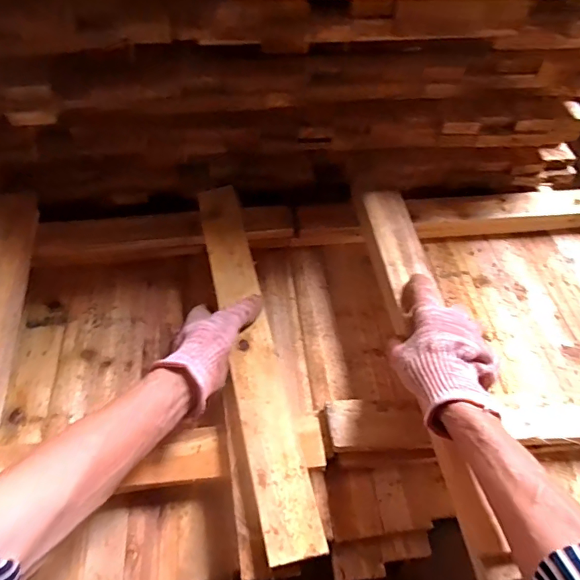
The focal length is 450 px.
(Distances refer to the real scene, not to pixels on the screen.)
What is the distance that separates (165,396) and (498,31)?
0.583 meters

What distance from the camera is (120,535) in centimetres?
45.1

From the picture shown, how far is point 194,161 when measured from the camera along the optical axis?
0.660 metres

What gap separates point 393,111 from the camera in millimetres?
637

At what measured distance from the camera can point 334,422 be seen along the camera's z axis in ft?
1.601

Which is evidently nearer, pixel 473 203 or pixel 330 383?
pixel 330 383

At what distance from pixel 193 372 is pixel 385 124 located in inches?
17.69

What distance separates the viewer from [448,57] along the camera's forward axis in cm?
61.7

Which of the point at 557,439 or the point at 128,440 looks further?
the point at 557,439

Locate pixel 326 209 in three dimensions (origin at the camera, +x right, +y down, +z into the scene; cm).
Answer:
(5.8, -12.7, 71.7)

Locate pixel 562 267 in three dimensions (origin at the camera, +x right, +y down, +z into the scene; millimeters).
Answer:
(411, -33, 693)

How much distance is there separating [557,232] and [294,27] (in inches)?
20.31

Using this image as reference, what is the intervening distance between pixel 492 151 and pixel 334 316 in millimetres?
368

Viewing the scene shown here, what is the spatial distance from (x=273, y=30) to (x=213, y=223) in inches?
9.48

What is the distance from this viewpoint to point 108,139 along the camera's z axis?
24.21 inches

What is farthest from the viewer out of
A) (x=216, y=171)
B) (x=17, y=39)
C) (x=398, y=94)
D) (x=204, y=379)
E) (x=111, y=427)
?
(x=216, y=171)

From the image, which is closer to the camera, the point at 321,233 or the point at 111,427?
the point at 111,427

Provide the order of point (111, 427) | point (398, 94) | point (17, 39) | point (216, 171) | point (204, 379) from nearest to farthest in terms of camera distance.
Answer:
1. point (111, 427)
2. point (204, 379)
3. point (17, 39)
4. point (398, 94)
5. point (216, 171)

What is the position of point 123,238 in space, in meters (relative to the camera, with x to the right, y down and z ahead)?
(-0.249, -0.077, 0.670)

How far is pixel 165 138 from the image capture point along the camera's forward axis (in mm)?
621

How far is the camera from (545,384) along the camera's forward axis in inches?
22.50

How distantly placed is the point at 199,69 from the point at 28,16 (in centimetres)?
18.7

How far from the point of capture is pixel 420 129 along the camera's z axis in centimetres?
66.3
